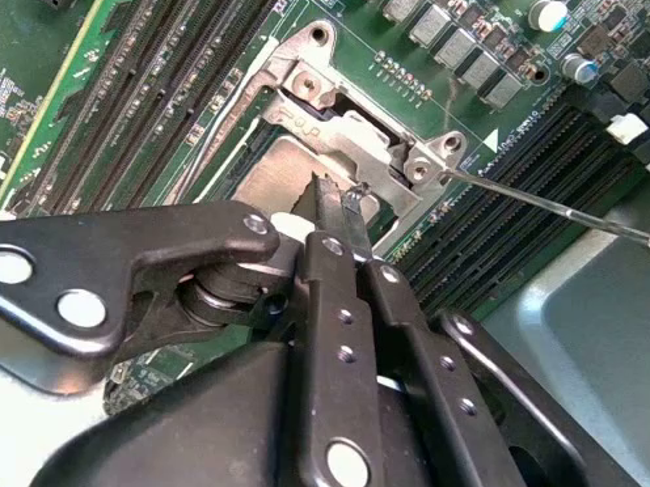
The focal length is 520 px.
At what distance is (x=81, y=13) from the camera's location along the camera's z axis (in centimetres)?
14.6

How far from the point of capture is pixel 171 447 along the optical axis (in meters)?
0.060

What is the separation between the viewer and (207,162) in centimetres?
17.0

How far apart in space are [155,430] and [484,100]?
14.1 cm

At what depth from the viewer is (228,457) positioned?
2.47 inches

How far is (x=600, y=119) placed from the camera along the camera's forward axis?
154 millimetres

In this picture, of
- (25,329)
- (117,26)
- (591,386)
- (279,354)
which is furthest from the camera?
(591,386)

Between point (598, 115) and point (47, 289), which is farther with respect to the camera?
point (598, 115)

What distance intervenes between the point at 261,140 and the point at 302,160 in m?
0.015

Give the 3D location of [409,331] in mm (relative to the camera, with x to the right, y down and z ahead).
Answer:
(16, 17, 100)

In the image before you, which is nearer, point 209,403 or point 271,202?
point 209,403

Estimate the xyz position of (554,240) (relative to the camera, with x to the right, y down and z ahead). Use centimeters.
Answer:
(8.4, -0.1, 19.6)

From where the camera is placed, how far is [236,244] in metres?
0.101

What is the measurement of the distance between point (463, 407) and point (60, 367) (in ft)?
0.201

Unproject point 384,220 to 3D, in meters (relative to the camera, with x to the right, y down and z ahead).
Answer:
(0.020, -0.008, 0.183)

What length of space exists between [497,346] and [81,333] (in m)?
0.089

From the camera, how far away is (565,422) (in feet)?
0.330

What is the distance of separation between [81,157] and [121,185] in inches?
0.59

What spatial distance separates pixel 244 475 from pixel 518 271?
0.163 metres

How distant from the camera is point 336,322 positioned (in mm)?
90

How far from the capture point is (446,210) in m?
0.187

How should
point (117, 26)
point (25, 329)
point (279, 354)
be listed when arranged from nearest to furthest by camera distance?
point (25, 329) → point (279, 354) → point (117, 26)

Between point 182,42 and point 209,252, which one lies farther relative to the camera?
point 182,42
